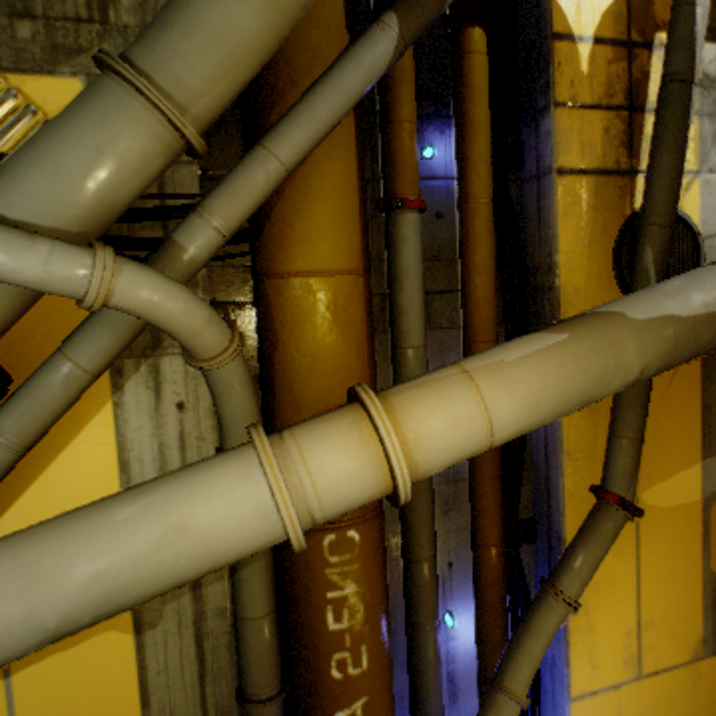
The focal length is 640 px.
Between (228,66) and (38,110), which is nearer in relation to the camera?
(228,66)

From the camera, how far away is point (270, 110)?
12.3ft

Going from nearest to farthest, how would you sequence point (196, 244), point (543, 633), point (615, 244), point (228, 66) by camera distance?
point (228, 66) → point (196, 244) → point (543, 633) → point (615, 244)

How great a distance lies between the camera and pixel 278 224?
382cm

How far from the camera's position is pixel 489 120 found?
14.3ft

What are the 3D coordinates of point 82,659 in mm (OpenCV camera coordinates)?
(-1567, 1743, 3983)

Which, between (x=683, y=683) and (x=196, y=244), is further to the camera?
(x=683, y=683)

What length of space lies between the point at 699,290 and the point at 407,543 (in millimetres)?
2553

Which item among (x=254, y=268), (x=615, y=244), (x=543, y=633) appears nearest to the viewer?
(x=254, y=268)

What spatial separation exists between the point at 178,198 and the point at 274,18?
126 cm

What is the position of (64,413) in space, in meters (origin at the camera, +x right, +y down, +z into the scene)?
(-1.50, 0.28, 3.55)

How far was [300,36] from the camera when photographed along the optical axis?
144 inches

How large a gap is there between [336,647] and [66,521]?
6.47 feet

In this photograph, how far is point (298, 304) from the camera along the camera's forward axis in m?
3.84

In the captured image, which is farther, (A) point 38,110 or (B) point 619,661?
(B) point 619,661

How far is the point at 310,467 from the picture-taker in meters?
2.95

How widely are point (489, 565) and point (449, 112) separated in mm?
3360

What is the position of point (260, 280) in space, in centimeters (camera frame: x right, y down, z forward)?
(-57, -48, 396)

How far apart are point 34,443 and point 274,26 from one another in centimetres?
240

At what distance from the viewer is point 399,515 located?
4586 millimetres

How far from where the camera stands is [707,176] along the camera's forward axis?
15.6ft

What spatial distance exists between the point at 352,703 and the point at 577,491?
2139mm

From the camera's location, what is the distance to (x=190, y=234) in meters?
3.51
